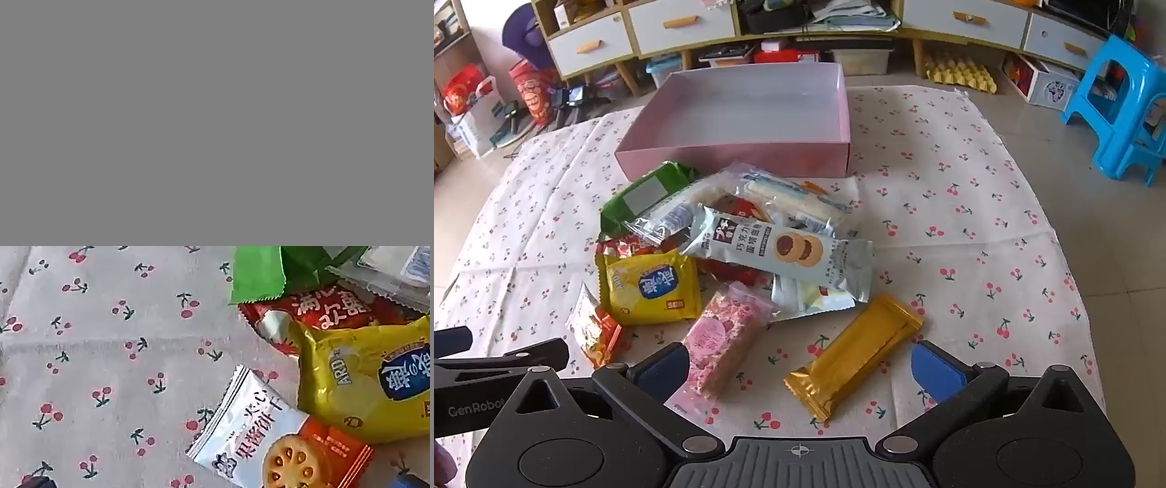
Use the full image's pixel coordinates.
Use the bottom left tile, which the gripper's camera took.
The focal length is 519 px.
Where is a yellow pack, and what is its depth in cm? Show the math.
Pixel: (388, 382)
Endpoints: (375, 326), (385, 441)
Apparent span = √((385 − 375)² + (441 − 326)²) = 115 px
Real span ≈ 5.3 cm
Depth = focal length × real span / apparent span = 519 × 5.3 / 115 = 23.9 cm
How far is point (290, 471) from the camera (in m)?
0.215
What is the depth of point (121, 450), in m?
0.246
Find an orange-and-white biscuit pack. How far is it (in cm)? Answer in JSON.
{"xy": [284, 461], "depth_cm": 21.6}
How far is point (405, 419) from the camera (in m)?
0.227
